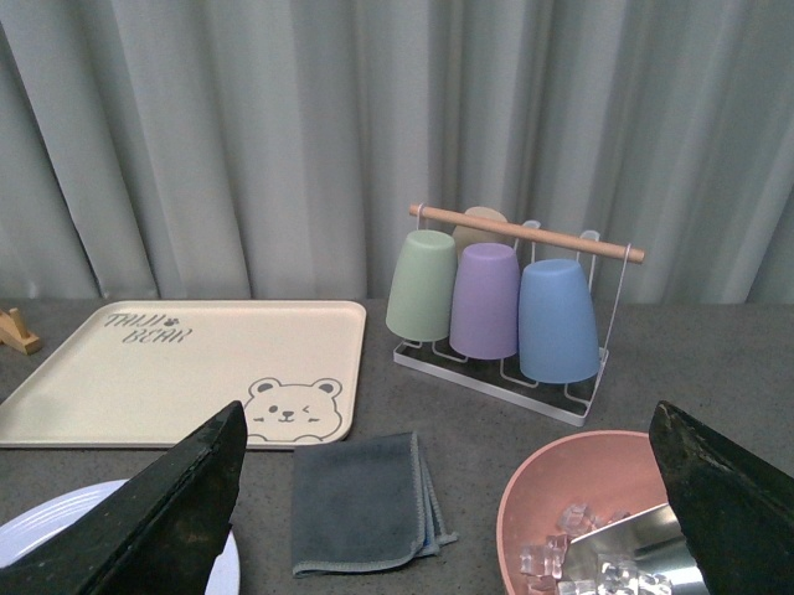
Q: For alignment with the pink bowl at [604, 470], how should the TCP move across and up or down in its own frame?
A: Go 15.1 cm right and 23.2 cm down.
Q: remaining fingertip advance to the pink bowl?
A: Around 18.8 cm forward.
